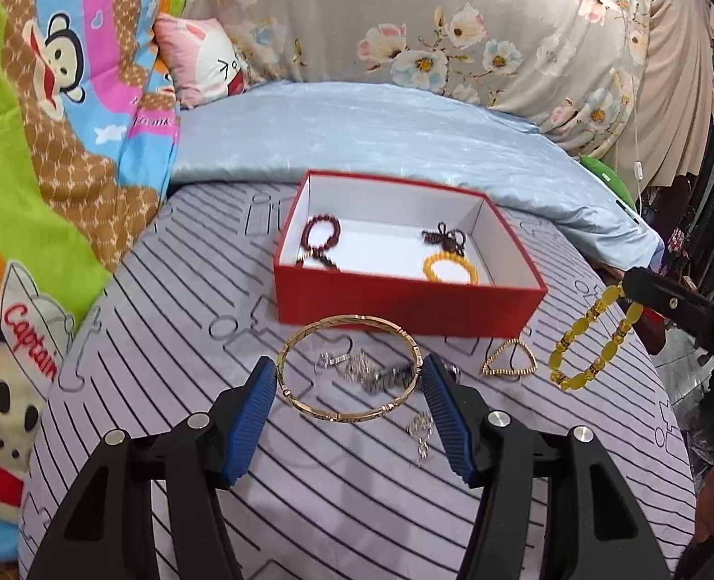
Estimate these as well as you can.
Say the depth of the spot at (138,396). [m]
0.181
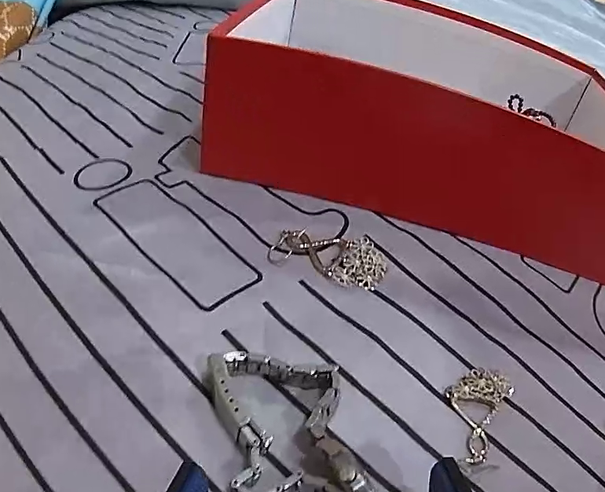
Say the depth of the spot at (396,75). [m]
0.168
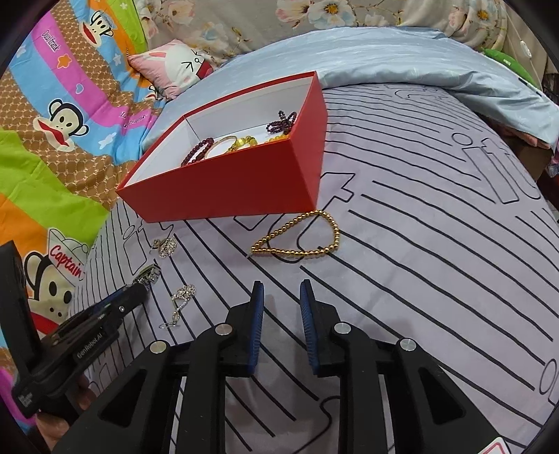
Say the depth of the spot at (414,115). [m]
0.199
